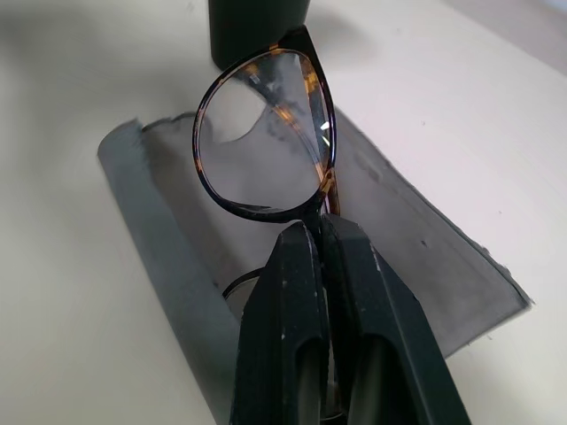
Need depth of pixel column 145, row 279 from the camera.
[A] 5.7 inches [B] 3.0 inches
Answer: [A] 5.7 inches
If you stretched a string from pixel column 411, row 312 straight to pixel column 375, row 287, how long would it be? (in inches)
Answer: 0.3 inches
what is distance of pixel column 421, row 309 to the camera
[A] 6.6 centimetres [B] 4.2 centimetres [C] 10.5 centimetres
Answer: [A] 6.6 centimetres
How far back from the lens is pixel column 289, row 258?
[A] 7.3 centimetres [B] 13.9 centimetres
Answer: [A] 7.3 centimetres
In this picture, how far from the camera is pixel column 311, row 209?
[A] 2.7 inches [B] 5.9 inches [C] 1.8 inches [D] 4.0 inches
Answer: [D] 4.0 inches
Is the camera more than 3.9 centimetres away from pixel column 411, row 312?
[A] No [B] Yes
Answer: [B] Yes
